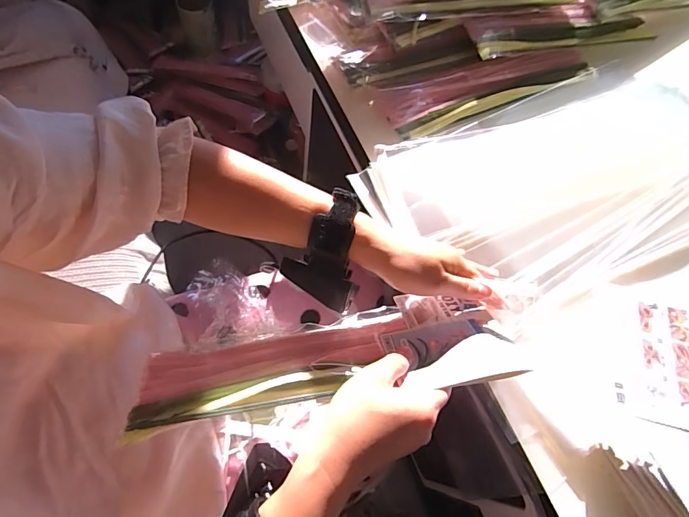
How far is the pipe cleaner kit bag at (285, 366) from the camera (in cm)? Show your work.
Opposite edges: (139, 399), (491, 317)
Physical size ≈ 31.2 cm
Apparent size = sqrt((491 - 139)^2 + (399 - 317)^2) = 361 px
Focal length ≈ 410 px
Distance from the camera = focal length * physical size / apparent size = 410 * 31.2 / 361 = 35.4 cm
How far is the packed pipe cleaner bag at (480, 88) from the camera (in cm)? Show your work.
Opposite edges: (385, 117), (585, 61)
Physical size ≈ 26.5 cm
Apparent size = sqrt((585 - 385)^2 + (117 - 61)^2) = 208 px
Distance from the camera = focal length * physical size / apparent size = 410 * 26.5 / 208 = 52.2 cm
